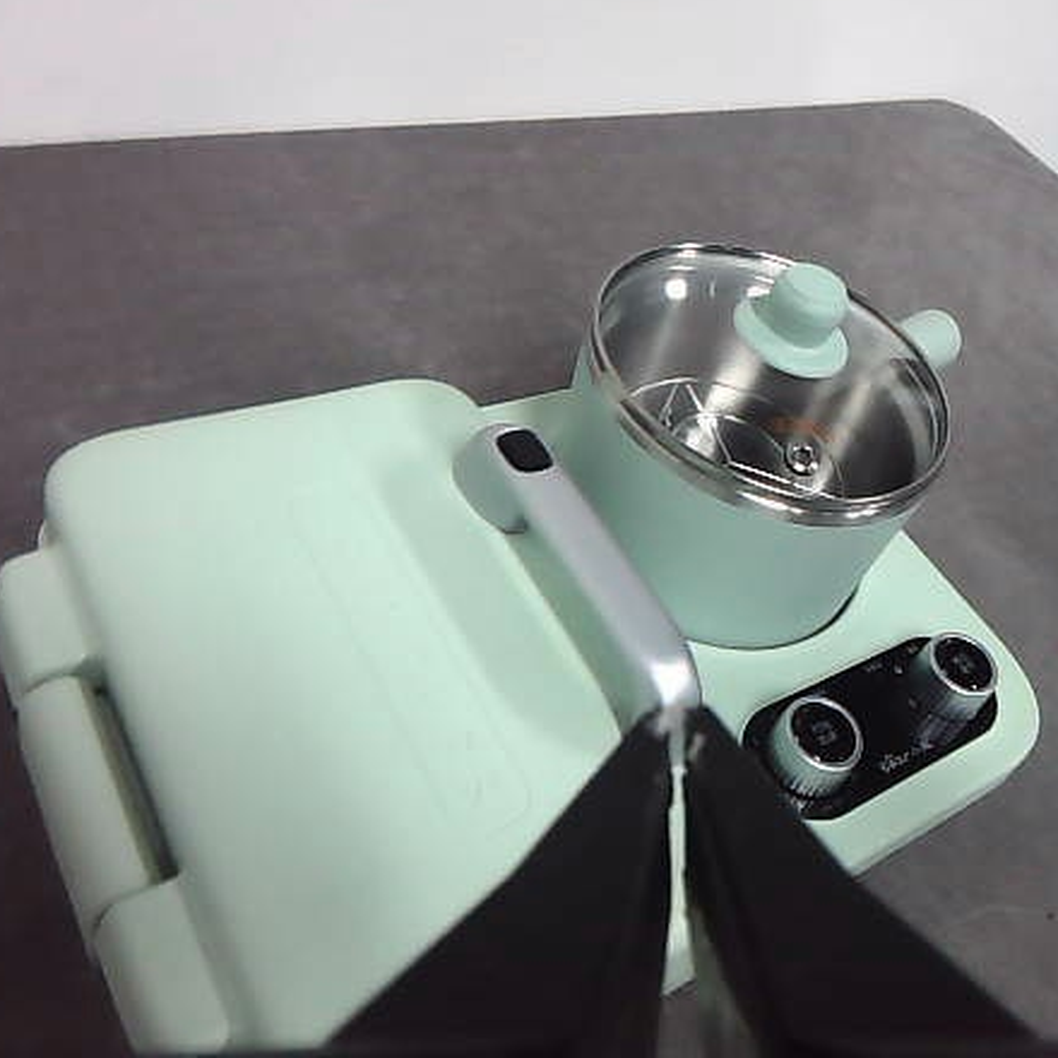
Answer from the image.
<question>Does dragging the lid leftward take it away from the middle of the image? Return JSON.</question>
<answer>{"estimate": "no"}</answer>
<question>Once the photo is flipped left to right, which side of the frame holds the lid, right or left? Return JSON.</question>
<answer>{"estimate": "left"}</answer>
